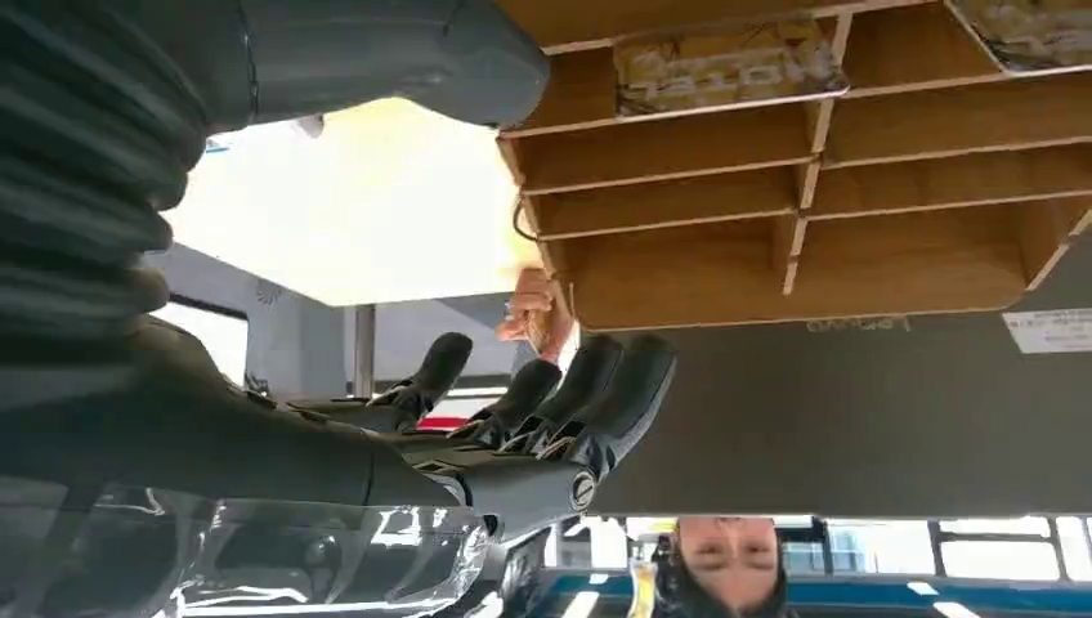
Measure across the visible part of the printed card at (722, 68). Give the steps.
Real span ≈ 5.4 cm
Edges: (617, 80), (832, 56)
Apparent span = √((832 − 617)² + (80 − 56)²) = 216 px
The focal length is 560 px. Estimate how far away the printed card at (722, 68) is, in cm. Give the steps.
Distance from the camera = focal length × real span / apparent span = 560 × 5.4 / 216 = 14.0 cm
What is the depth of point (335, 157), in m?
0.38
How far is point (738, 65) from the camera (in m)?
0.14
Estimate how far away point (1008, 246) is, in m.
0.24
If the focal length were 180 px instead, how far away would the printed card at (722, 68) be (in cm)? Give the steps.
Distance from the camera = focal length × real span / apparent span = 180 × 5.4 / 216 = 4.5 cm
